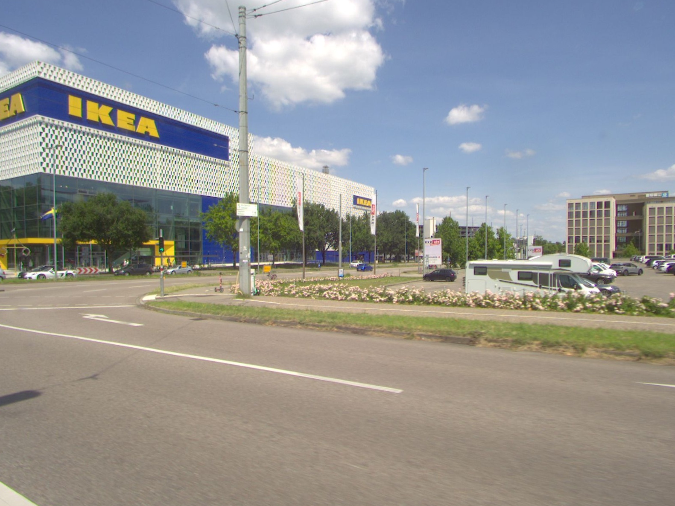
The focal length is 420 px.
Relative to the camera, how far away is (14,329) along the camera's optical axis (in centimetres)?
995

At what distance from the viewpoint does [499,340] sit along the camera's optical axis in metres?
7.66

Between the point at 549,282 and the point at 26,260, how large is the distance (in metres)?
79.8

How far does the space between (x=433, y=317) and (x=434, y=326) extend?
139 centimetres

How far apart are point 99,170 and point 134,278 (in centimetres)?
3940

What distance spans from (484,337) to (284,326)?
4.76m

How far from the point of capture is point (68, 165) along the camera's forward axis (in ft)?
229

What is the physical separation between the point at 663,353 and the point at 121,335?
991 cm

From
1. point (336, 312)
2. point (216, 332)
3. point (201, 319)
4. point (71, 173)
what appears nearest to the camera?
point (216, 332)

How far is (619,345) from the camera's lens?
269 inches

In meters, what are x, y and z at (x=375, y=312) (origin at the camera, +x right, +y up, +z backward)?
(1.07, -1.62, -11.78)

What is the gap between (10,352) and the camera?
23.4 feet

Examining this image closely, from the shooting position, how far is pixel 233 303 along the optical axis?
15.2 metres

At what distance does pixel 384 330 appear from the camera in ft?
29.3

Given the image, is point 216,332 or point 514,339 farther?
point 216,332

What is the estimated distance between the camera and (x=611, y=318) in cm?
1015

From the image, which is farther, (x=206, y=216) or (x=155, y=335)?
(x=206, y=216)

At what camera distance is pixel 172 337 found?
8.71 metres

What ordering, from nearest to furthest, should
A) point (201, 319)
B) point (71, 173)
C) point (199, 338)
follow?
point (199, 338) < point (201, 319) < point (71, 173)

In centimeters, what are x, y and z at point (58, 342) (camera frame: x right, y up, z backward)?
(-540, -167, -807)

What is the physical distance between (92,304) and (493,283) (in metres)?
20.8

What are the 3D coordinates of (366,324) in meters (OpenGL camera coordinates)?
(0.64, -1.54, -9.30)
